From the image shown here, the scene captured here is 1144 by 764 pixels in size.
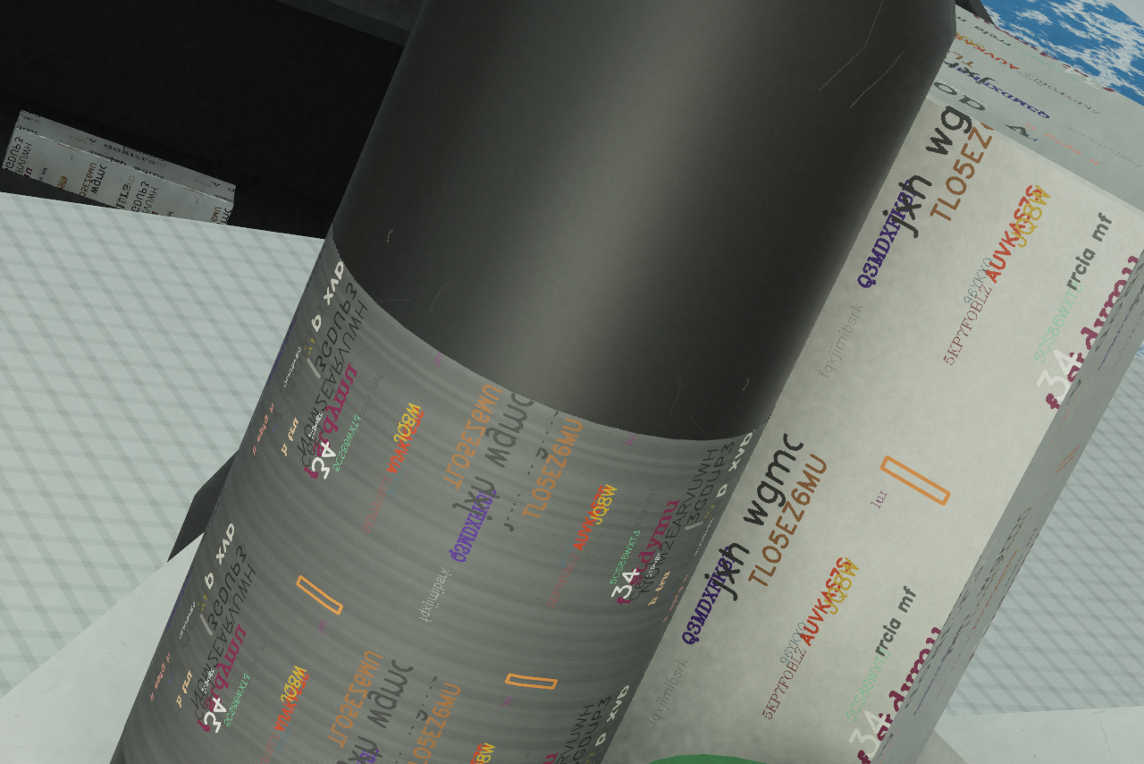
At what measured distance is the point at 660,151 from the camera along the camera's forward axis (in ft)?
1.69

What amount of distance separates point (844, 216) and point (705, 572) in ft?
0.40

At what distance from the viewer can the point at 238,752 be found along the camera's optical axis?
1.877 feet

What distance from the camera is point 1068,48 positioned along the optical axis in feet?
21.61

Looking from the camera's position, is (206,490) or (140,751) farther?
(206,490)

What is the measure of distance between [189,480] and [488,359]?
0.85 metres

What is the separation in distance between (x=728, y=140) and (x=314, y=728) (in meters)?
0.14

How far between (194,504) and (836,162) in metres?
0.56

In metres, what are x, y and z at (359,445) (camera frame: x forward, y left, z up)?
(0.547, 0.037, -0.011)

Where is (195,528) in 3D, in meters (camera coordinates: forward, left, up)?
(1.046, 0.126, -0.049)

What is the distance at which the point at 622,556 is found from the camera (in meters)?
0.55

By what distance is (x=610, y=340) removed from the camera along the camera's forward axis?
0.53m

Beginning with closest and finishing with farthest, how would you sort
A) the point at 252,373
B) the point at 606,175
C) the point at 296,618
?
the point at 606,175, the point at 296,618, the point at 252,373

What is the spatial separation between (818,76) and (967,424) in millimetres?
116

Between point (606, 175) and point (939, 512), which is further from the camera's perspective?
point (939, 512)

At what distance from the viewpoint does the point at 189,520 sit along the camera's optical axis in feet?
3.45

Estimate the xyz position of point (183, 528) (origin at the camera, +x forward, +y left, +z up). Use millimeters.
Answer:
(1057, 131, -49)

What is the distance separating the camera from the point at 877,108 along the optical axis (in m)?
0.53

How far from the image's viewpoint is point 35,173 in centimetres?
259.6

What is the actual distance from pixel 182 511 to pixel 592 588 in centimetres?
80.6

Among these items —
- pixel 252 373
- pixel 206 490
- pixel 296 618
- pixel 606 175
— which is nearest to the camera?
pixel 606 175

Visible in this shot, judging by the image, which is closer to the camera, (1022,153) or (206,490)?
(1022,153)

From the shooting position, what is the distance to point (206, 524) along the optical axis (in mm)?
1042
